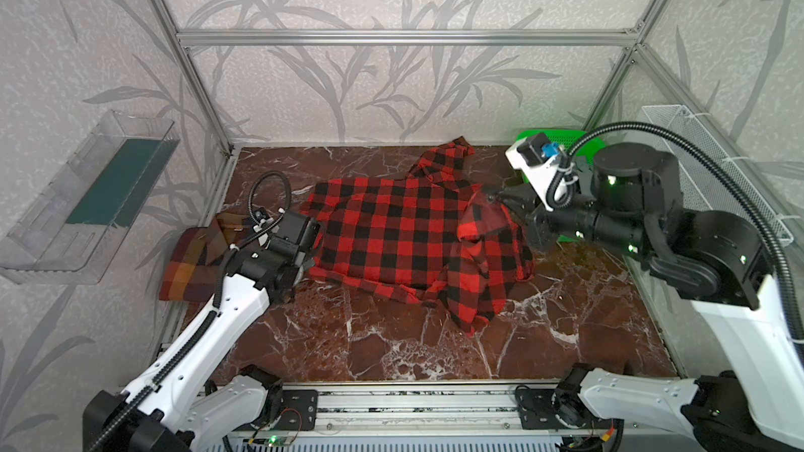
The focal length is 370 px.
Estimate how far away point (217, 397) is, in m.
0.565
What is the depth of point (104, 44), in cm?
75.6
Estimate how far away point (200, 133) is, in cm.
115.2
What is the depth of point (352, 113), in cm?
119.9
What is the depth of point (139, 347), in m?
0.862
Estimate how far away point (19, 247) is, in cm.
57.9
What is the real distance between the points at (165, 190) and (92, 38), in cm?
39.2
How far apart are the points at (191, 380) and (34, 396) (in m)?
0.411
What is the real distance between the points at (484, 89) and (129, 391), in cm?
106.0
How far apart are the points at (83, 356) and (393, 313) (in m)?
0.626
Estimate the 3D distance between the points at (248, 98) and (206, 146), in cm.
21.3
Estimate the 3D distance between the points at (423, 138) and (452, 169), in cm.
16.2
